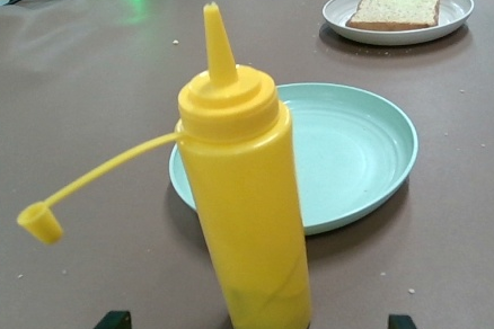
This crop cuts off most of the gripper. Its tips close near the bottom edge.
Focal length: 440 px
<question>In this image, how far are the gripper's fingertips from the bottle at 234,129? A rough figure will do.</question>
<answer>about 74mm</answer>
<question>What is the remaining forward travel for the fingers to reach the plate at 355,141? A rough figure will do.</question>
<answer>about 225mm</answer>
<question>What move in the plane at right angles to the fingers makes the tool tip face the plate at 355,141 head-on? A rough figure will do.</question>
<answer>right 68mm and up 55mm</answer>
